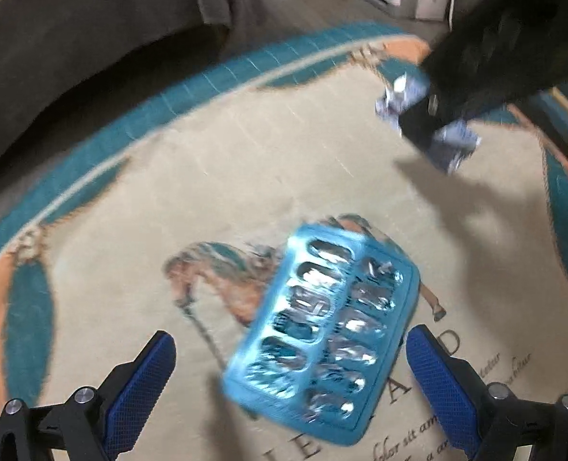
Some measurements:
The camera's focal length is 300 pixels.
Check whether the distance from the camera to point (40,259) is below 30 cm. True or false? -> true
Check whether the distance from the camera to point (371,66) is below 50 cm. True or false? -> true
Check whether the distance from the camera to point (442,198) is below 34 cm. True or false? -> true
